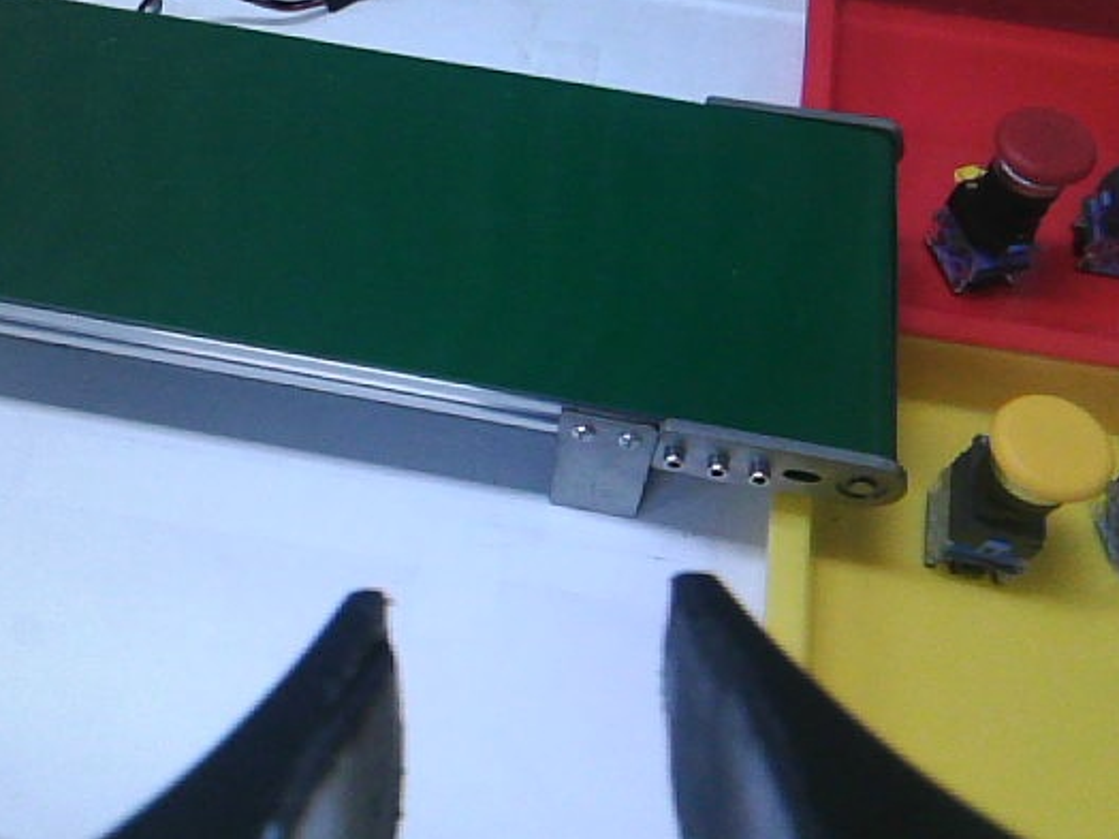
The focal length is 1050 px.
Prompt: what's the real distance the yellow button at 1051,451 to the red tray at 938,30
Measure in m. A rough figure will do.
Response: 0.30 m

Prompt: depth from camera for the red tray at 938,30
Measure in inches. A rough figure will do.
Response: 22 in

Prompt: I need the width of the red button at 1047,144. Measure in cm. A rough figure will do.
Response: 4 cm

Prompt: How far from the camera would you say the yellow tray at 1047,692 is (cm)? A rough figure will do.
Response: 37 cm

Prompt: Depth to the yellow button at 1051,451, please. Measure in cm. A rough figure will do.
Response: 34 cm

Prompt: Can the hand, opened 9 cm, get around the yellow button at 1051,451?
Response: yes

